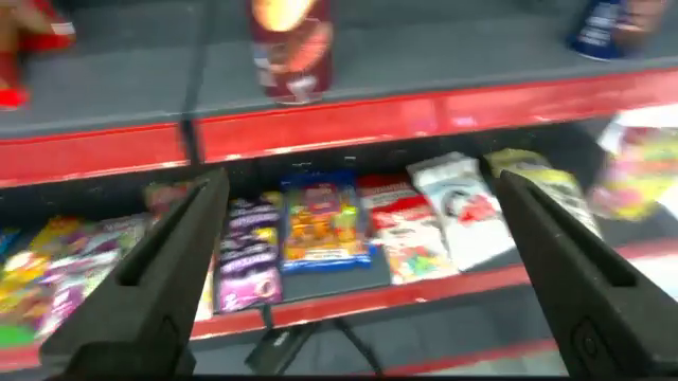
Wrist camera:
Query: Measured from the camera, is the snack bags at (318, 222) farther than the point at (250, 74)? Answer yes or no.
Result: yes
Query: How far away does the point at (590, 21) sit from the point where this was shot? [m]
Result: 0.350 m
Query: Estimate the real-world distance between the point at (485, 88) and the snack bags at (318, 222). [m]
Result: 0.438 m
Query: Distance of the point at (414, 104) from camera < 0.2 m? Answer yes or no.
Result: no
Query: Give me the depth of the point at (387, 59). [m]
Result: 0.364 m
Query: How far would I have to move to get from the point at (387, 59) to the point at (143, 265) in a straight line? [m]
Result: 0.337 m
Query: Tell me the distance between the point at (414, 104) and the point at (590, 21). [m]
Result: 0.211 m
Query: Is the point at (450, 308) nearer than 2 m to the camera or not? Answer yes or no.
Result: yes
